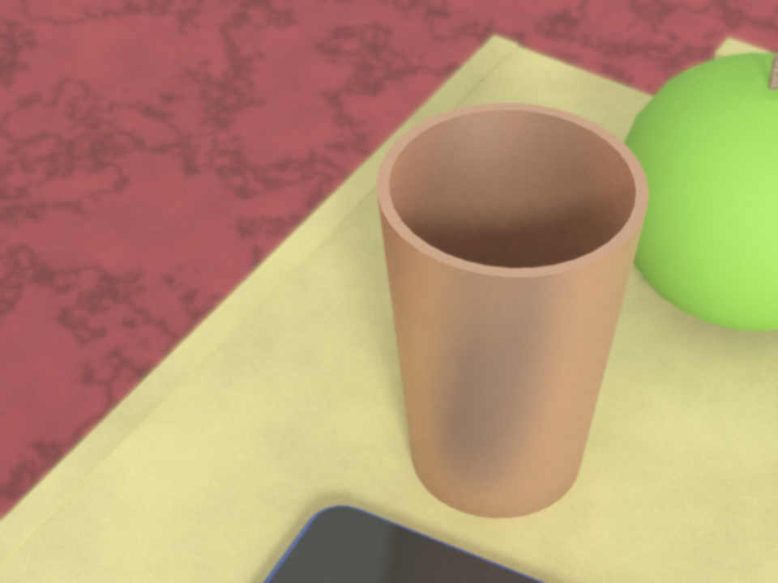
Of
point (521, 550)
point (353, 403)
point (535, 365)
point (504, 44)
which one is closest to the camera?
point (535, 365)

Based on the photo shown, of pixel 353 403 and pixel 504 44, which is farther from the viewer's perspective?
pixel 504 44

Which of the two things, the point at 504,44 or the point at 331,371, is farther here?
the point at 504,44

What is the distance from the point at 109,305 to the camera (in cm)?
225.1

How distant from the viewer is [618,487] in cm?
57.8

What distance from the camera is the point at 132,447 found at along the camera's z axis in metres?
0.587

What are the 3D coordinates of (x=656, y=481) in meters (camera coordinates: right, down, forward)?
(0.071, 0.051, 0.580)

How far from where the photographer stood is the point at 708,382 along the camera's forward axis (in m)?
0.607

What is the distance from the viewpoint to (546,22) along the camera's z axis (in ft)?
8.613

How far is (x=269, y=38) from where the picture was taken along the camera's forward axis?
2.597 metres

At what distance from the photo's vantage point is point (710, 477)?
0.581 metres

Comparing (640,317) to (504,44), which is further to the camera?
(504,44)

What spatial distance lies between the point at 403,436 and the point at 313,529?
0.156ft

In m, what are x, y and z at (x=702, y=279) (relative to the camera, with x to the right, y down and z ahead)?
(0.084, -0.003, 0.587)

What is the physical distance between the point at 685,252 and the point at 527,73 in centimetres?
14.5

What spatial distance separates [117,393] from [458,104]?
149.6 centimetres

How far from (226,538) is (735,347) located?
15.8 cm

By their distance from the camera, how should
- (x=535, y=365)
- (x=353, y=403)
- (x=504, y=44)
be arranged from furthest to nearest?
(x=504, y=44) > (x=353, y=403) > (x=535, y=365)

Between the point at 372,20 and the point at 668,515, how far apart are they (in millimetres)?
2092

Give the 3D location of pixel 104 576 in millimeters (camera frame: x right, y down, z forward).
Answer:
(-72, 73, 554)

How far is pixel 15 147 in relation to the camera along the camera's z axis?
244.1 cm

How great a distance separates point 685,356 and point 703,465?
4.2cm

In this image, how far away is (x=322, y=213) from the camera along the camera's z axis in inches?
25.93
